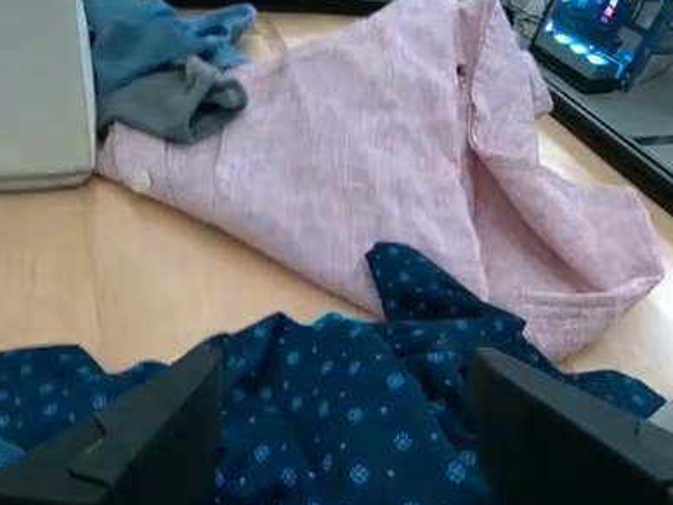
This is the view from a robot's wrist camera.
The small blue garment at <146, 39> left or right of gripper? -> left
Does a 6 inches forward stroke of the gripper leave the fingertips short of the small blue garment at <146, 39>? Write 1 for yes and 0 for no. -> 1
